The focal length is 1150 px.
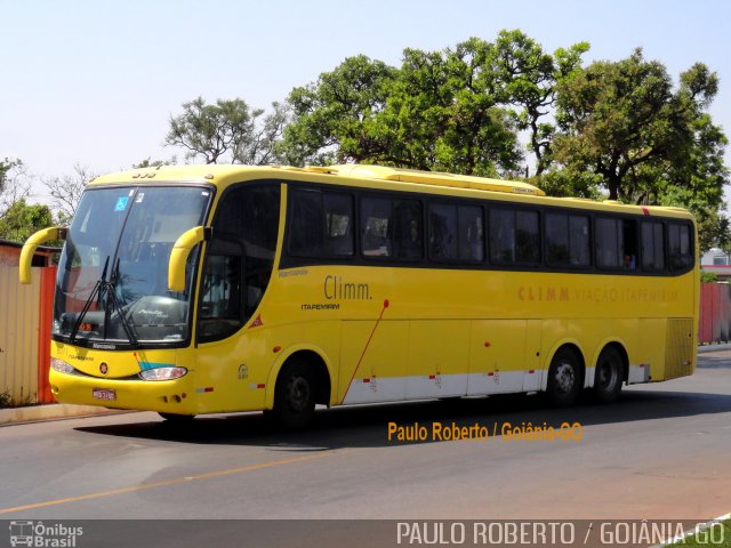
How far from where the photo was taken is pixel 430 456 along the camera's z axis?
13.3m

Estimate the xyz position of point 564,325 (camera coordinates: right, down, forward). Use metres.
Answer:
(3.41, 0.89, 19.64)

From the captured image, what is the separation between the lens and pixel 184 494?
10.2m

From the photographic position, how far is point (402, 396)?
651 inches

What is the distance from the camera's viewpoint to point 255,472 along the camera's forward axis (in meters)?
11.7

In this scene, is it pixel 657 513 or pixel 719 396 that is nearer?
pixel 657 513

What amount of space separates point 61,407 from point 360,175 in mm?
5663

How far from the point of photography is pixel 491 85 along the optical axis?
37.6 meters

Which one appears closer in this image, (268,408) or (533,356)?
(268,408)

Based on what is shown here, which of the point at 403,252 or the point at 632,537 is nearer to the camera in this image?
the point at 632,537

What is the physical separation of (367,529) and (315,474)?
2.75m

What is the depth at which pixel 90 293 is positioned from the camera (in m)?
14.3

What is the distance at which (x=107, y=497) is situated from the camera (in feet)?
33.0

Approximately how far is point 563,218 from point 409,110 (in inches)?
729

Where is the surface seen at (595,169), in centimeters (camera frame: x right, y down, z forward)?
(704, -320, 3506)

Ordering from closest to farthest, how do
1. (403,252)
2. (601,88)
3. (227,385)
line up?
(227,385) < (403,252) < (601,88)

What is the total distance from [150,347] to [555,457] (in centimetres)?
495

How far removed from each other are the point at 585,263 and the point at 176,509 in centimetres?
1207

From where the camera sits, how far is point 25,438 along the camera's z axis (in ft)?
46.8

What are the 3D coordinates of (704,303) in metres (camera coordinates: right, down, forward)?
(12.98, 1.12, 43.94)

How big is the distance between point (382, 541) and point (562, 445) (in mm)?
6299

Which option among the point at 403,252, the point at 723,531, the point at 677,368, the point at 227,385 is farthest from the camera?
the point at 677,368

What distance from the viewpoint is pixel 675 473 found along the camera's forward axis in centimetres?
1209
